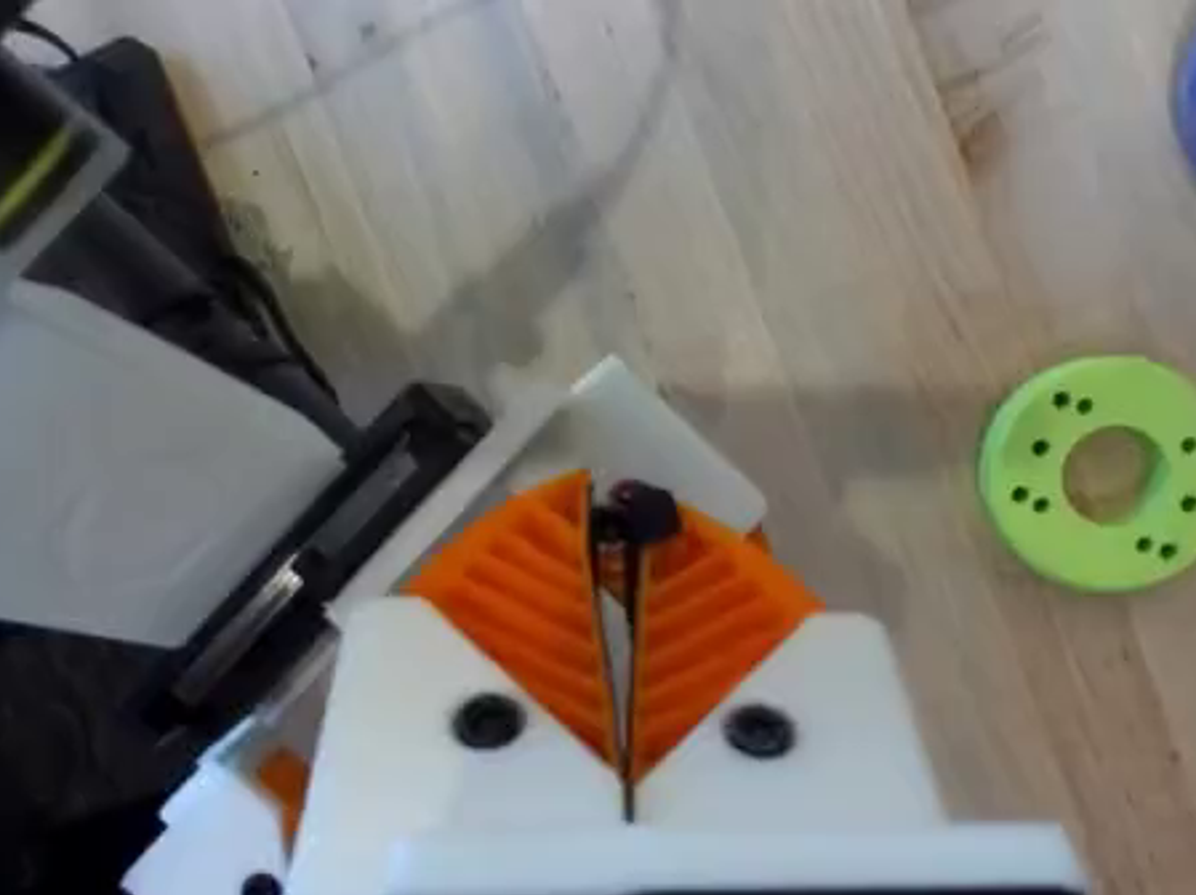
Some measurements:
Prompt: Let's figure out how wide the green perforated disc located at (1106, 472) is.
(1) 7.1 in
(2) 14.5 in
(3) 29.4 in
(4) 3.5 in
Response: (4)

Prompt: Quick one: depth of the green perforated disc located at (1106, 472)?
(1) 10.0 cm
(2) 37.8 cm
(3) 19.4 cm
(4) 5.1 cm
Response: (2)

